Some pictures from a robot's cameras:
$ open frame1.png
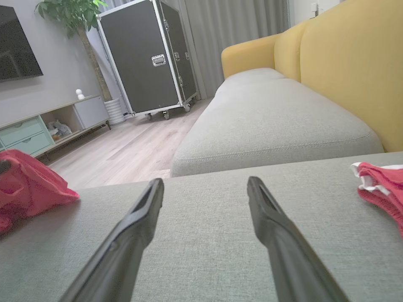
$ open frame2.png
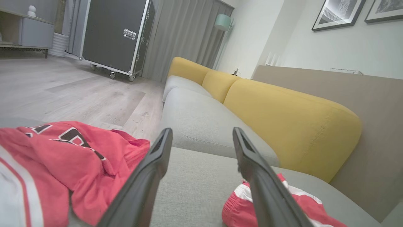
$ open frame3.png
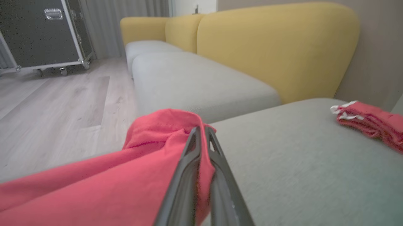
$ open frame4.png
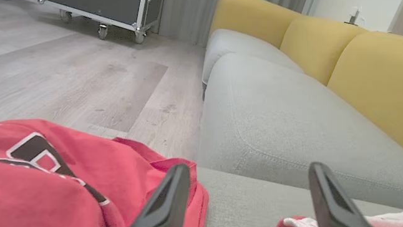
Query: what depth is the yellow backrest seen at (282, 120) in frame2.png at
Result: Approximately 2.9 feet
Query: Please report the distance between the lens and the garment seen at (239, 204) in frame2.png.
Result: Approximately 0.7 feet
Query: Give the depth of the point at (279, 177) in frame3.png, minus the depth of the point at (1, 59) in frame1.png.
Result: -5.8 feet
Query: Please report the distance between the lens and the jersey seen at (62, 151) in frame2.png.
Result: Approximately 0.6 feet
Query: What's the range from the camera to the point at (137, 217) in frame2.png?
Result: Approximately 0.2 feet
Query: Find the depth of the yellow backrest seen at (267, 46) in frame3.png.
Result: Approximately 2.4 feet
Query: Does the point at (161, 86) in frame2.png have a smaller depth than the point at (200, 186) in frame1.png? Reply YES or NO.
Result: NO
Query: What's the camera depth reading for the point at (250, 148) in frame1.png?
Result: Approximately 1.8 feet
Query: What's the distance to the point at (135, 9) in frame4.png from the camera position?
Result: Approximately 8.0 feet
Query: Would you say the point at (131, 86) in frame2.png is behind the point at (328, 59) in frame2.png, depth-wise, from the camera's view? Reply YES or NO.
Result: YES
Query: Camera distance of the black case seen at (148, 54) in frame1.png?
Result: Approximately 8.0 feet
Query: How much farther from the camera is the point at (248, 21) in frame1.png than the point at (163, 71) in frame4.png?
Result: 3.1 feet
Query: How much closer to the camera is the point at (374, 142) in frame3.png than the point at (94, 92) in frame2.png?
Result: 4.2 feet
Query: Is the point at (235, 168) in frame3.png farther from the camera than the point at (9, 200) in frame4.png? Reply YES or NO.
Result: YES
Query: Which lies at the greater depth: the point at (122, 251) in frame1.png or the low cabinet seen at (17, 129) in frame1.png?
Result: The low cabinet seen at (17, 129) in frame1.png
